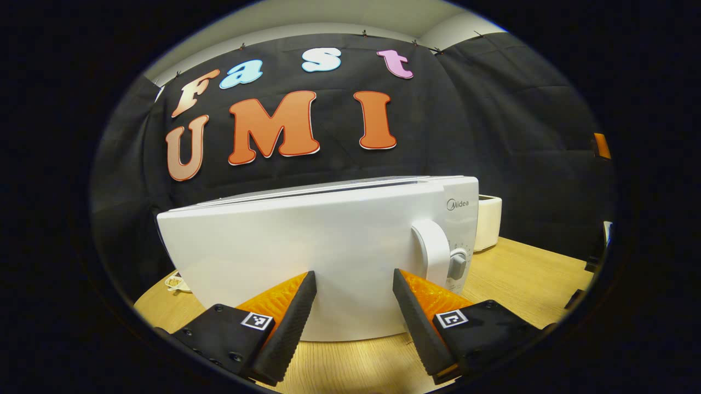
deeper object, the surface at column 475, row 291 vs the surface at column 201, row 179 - the surface at column 201, row 179
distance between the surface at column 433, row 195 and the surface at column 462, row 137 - 73.6 cm
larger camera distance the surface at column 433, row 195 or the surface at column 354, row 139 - the surface at column 354, row 139
